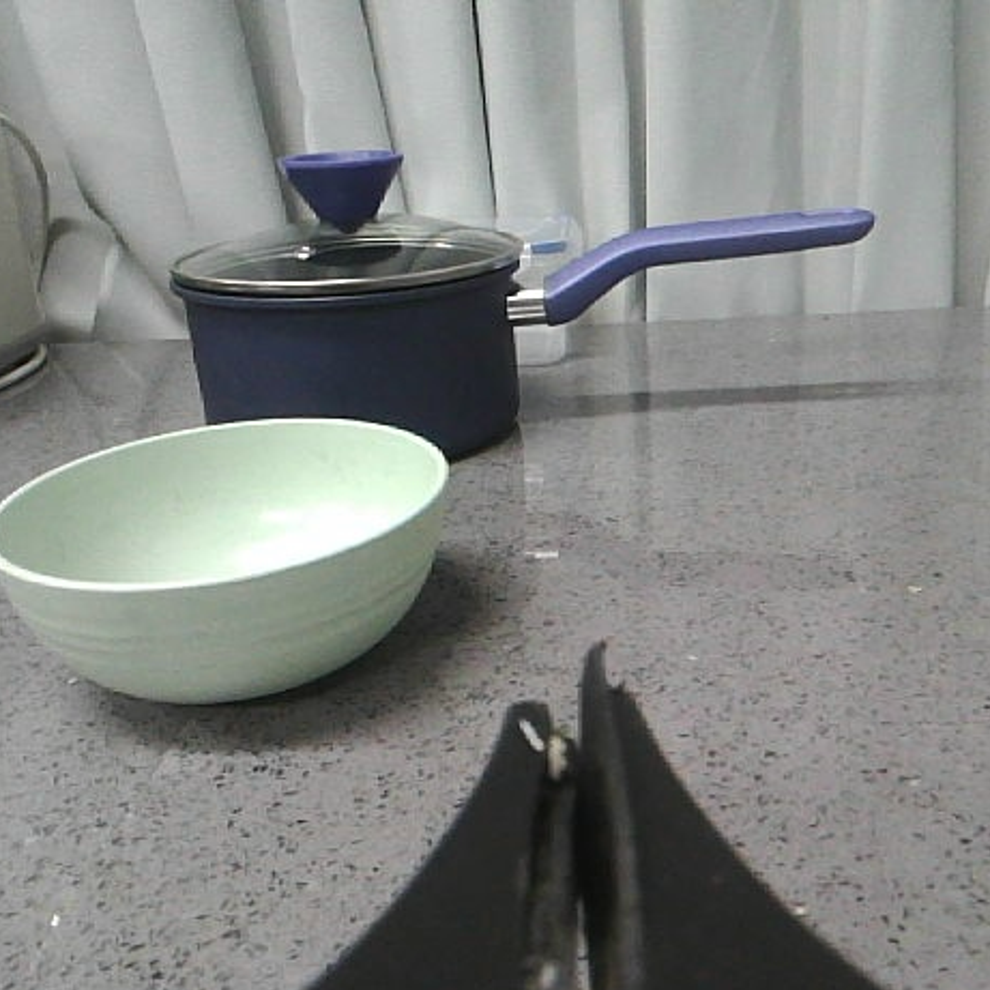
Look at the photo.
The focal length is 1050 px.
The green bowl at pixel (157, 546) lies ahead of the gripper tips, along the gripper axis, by 24 cm.
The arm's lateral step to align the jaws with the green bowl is 14 cm to the left.
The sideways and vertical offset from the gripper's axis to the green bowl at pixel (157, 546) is 14 cm to the left and 8 cm down.
